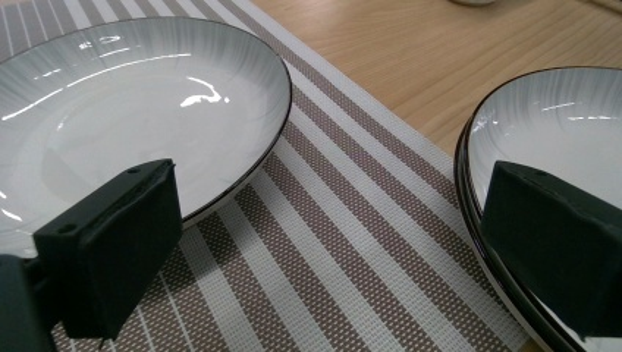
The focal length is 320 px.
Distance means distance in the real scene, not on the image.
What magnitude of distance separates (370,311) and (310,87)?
0.502ft

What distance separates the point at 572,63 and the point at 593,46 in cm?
3.8

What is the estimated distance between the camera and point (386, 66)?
0.789 feet

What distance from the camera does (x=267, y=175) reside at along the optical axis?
0.578 feet

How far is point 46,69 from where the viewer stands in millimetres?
199

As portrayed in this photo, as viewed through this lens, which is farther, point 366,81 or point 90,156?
point 366,81

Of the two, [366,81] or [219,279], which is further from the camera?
[366,81]

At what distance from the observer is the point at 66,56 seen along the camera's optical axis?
0.20 m

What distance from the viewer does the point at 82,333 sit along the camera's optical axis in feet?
0.20

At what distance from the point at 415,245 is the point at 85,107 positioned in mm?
213

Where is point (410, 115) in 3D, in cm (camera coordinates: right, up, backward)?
(6.6, 3.9, -20.7)

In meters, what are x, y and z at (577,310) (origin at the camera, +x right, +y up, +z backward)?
(0.056, -0.028, -0.065)

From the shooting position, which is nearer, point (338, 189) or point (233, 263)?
point (233, 263)

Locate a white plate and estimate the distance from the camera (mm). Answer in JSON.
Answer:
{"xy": [132, 110], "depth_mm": 201}

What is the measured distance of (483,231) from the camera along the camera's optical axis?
9.6 centimetres

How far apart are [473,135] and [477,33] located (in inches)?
7.16

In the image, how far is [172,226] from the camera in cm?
8.7

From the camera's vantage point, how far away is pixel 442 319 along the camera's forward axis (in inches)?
5.13
